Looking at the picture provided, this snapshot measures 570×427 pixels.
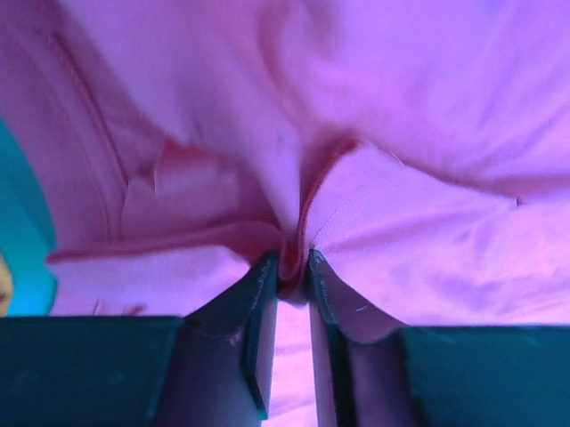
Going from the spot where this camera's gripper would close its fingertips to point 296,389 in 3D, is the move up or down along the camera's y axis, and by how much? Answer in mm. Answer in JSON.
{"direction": "down", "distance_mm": 105}

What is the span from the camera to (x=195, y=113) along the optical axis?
0.119 m

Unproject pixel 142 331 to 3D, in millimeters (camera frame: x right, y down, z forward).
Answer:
(-14, 11, 34)

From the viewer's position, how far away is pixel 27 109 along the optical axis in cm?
11.2

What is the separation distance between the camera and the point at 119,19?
0.100 m

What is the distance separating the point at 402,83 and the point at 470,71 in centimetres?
3.2

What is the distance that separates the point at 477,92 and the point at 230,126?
0.107 m

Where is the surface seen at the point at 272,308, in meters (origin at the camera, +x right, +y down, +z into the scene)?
(-0.005, 0.029, 0.107)

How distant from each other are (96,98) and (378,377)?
12.0 cm

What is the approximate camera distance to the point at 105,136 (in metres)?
0.122

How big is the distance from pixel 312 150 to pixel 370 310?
7.6 cm

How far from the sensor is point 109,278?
145 millimetres

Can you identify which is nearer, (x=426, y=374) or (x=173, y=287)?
(x=426, y=374)

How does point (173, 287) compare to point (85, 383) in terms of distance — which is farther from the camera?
point (173, 287)

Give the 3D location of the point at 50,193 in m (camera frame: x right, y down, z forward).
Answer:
(-0.089, -0.008, 0.128)

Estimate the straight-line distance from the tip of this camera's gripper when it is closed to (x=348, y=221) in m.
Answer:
0.033

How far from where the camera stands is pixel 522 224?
207 millimetres

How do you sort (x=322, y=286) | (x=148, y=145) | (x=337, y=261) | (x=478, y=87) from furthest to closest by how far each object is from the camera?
(x=337, y=261), (x=478, y=87), (x=148, y=145), (x=322, y=286)

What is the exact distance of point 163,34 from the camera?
0.341ft

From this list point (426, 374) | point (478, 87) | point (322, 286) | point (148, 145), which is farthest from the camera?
point (478, 87)

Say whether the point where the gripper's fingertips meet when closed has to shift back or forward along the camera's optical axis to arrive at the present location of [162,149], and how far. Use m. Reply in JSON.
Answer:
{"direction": "back", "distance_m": 0.022}

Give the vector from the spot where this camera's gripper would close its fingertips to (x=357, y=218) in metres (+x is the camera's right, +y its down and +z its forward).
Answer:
(0.031, -0.017, 0.013)

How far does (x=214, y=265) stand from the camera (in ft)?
0.485

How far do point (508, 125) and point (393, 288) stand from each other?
107mm

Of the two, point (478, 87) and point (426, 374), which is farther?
point (478, 87)

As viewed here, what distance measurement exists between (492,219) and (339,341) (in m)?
0.186

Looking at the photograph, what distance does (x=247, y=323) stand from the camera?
74mm
